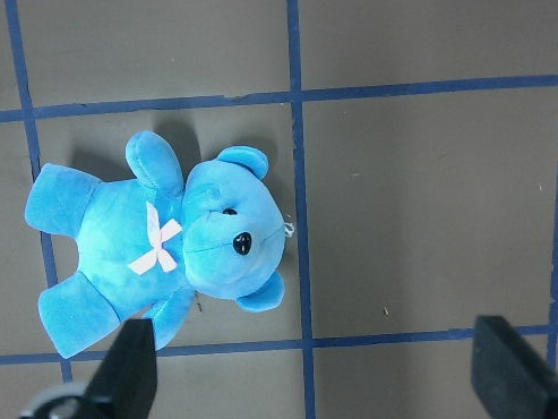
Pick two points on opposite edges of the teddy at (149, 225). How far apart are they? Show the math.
Actual span: about 15.3 cm
Edges: (124, 150), (182, 325)
Span in pixels = sqrt((182 - 124)^2 + (325 - 150)^2) = 184 px
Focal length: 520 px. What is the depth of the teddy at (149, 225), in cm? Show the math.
Distance from the camera = focal length * actual span / span in pixels = 520 * 15.3 / 184 = 43.2 cm
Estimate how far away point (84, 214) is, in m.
0.429
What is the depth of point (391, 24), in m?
0.455
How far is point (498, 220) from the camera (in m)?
0.481
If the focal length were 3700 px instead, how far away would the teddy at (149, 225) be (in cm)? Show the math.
Distance from the camera = focal length * actual span / span in pixels = 3700 * 15.3 / 184 = 307.7 cm
